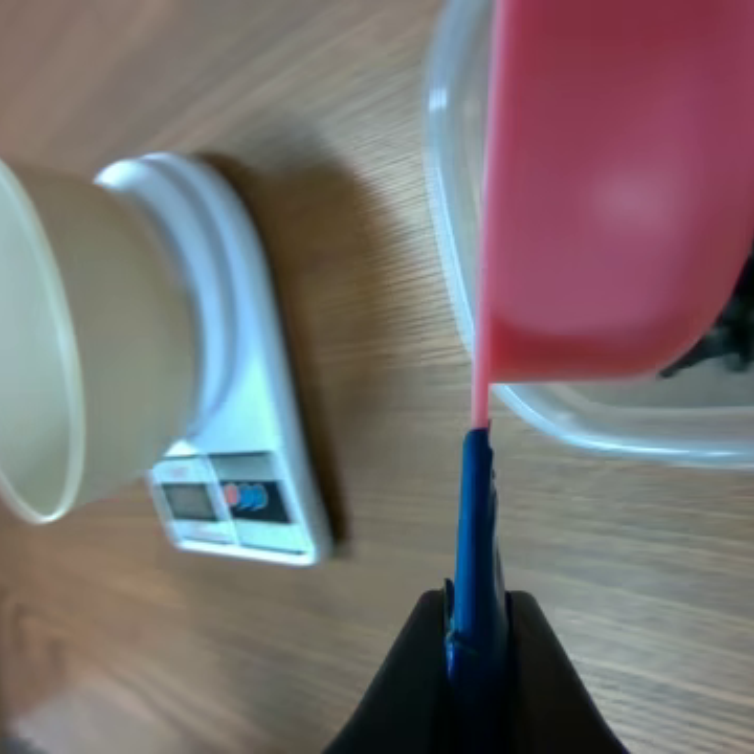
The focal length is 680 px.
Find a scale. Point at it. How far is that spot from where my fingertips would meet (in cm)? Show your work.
Where the fingertips would meet: at (479, 625), depth ~ 9.5 cm
Scale: at (229, 480), depth ~ 36.1 cm
Ahead = object depth - fingertip depth = 36.1 - 9.5 = 26.6 cm
Right of the fingertips ~ -13.4 cm
Down from the fingertips ~ 2.1 cm
Distance = sqrt(ahead**2 + right**2 + down**2) = sqrt(26.6**2 + (-13.4)**2 + 2.1**2) = 29.9 cm
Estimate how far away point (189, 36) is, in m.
0.344
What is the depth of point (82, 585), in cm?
60.9
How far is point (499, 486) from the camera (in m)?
0.266
